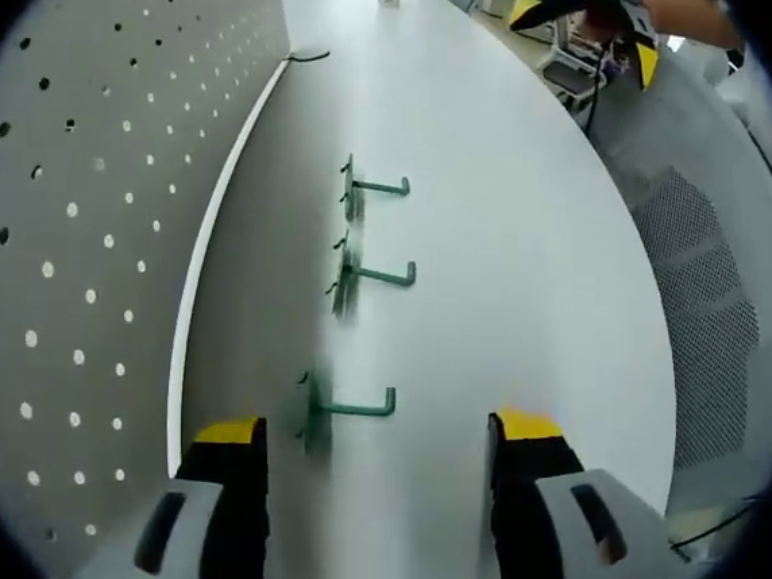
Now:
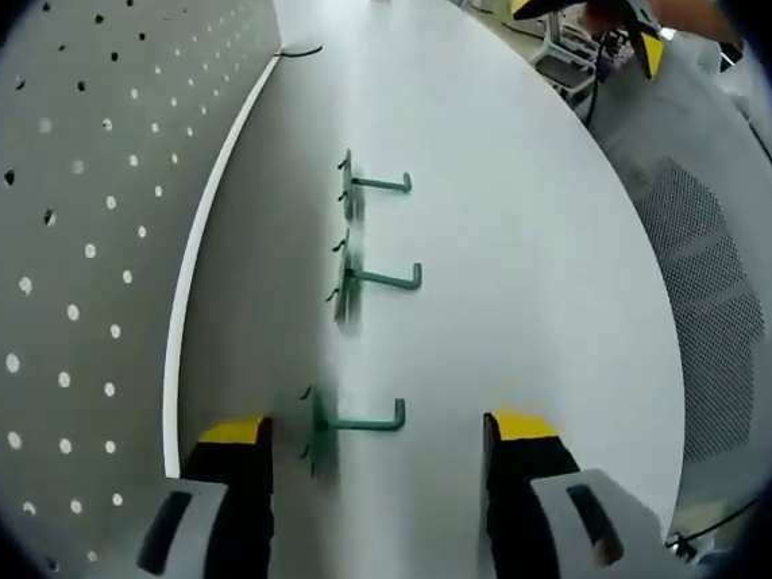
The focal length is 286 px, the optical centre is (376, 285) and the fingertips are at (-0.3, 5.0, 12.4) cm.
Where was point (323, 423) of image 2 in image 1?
[318, 407]
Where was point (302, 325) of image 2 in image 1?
[303, 316]
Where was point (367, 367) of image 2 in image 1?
[363, 357]
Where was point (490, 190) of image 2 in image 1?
[487, 195]
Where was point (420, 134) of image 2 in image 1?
[421, 139]
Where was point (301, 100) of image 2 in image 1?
[308, 105]
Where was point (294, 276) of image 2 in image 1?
[297, 271]
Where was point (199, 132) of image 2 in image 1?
[210, 134]
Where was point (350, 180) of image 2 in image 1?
[351, 182]
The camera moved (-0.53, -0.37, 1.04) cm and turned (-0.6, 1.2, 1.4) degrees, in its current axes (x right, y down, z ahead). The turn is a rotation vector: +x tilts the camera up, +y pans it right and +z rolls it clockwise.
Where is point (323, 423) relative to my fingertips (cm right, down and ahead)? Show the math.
Match in image 1: (318, 407)
Lens distortion: too large to triangulate
Depth ≈ 12.0 cm
Right of the camera ≈ -2.4 cm
Down from the camera ≈ 6.4 cm
Offset = (right, down, depth) − fingertips = (-2.4, 6.4, 12.0) − (-0.3, 5.0, 12.4) = (-2.1, 1.4, -0.4) cm
Between the fingers? maybe
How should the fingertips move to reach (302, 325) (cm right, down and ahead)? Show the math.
Match in image 1: (303, 316)
Lens distortion: small
Without the rotation = (303, 316) rotated by (0.6, -1.2, -1.4) degrees = (297, 315)
Shift in y = 315 − 325 = -10 px
Pixels from centre = 315 − 285 = 30 px
Depth = (focal length × move down − pixels from centre × move ahead) ÷ shift = (286 × (-0.37) − 30 × 1.04) ÷ (-10) = (-105.82 − 31.2) ÷ (-10) = -137.02 ÷ (-10) = 13.7 cm
Right of the camera = (x − centre x) × depth ÷ focal length = (302 − 376) × 13.7 ÷ 286 = -3.5 cm
Down from the camera = (y − centre y) × depth ÷ focal length = (325 − 285) × 13.7 ÷ 286 = 1.9 cm
Offset = (right, down, depth) − fingertips = (-3.5, 1.9, 13.7) − (-0.3, 5.0, 12.4) = (-3.2, -3.1, 1.3) cm
Between the fingers? no
